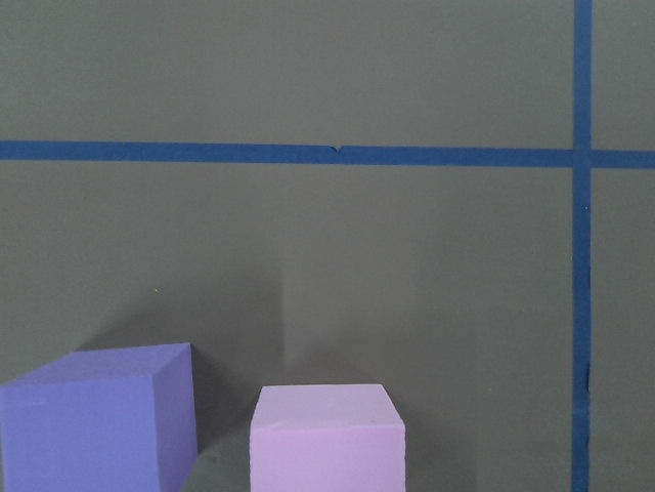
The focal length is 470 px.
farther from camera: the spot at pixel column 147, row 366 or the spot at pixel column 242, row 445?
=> spot at pixel column 242, row 445
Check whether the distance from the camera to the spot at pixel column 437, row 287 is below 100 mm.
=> no
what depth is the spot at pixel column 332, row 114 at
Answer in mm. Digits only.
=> 250
